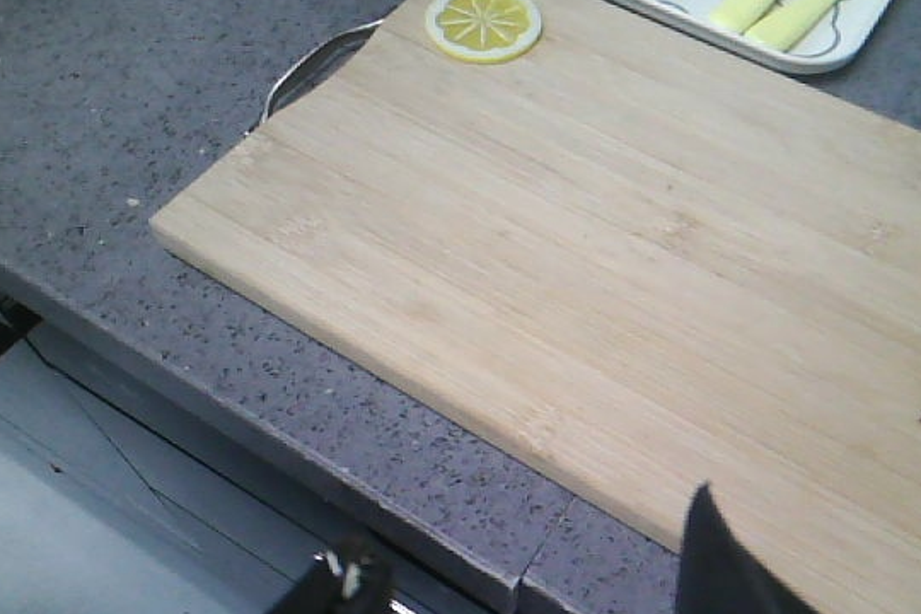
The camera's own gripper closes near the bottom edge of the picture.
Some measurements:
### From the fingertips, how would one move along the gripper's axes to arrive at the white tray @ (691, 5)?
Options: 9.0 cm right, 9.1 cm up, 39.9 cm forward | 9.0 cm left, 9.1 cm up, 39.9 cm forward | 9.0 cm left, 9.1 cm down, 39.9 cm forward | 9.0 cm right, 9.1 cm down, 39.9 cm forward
9.0 cm right, 9.1 cm up, 39.9 cm forward

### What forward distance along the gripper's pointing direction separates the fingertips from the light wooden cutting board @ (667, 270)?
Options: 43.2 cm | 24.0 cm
24.0 cm

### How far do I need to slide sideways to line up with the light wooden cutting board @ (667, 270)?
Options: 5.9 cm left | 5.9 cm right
5.9 cm right

